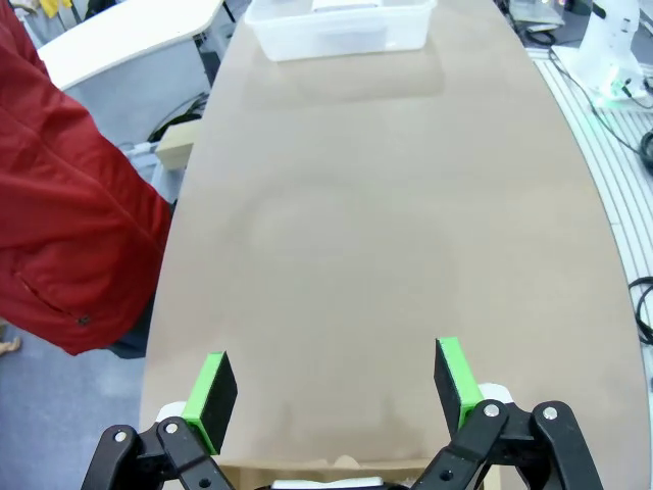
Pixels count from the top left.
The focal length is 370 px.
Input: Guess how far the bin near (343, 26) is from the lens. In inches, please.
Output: 21.0in
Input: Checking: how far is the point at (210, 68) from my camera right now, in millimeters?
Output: 1588mm
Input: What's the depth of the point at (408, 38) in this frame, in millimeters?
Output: 560mm
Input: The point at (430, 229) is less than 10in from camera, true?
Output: no
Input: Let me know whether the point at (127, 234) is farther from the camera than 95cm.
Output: no
